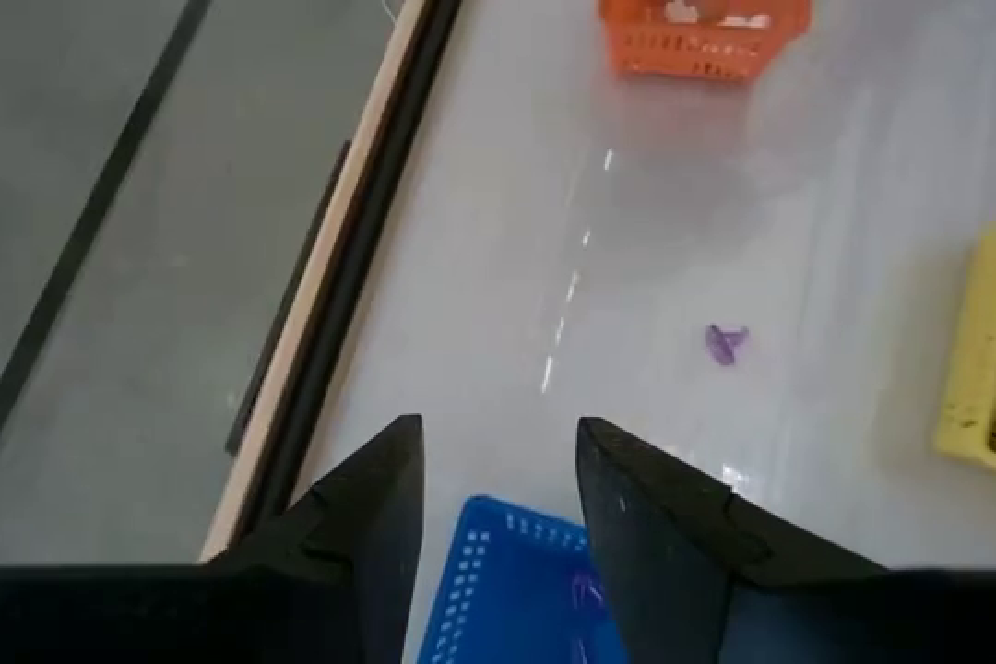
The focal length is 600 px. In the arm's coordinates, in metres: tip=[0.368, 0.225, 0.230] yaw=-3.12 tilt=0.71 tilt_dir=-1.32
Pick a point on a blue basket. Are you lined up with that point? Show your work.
Blue basket: at (519, 611)
Spot straight below the gripper: (551, 511)
Gap right in the picture ≈ -0.020 m
Gap up in the picture ≈ -0.051 m
Picture right, in the arm's axes = (cos(yaw), sin(yaw)) = (cos(-3.12), sin(-3.12)) = (-1.000, -0.022)
Picture up, in the arm's axes = (-sin(yaw), cos(yaw)) = (0.022, -1.000)
Move = gap right · picture right + gap up · picture up = -0.020 · (-1.000, -0.022) + (-0.051) · (0.022, -1.000) = (0.019, 0.051) m
Target = tip + move = (0.368, 0.225) + (0.019, 0.051) = (0.387, 0.276) m
Distance to move = √(0.019² + 0.051²) = 0.054 m
Lined up (within 0.02 m)? 0.054 ≥ 0.02, so no
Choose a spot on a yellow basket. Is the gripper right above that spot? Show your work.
Yellow basket: at (985, 395)
Spot straight below the gripper: (551, 511)
Gap right in the picture ≈ 0.193 m
Gap up in the picture ≈ 0.042 m
Picture right, in the arm's axes = (cos(yaw), sin(yaw)) = (cos(-3.12), sin(-3.12)) = (-1.000, -0.022)
Picture up, in the arm's axes = (-sin(yaw), cos(yaw)) = (0.022, -1.000)
Move = gap right · picture right + gap up · picture up = 0.193 · (-1.000, -0.022) + 0.042 · (0.022, -1.000) = (-0.192, -0.046) m
Target = tip + move = (0.368, 0.225) + (-0.192, -0.046) = (0.176, 0.179) m
Distance to move = √((-0.192)² + (-0.046)²) = 0.197 m
Lined up (within 0.02 m)? 0.197 ≥ 0.02, so no
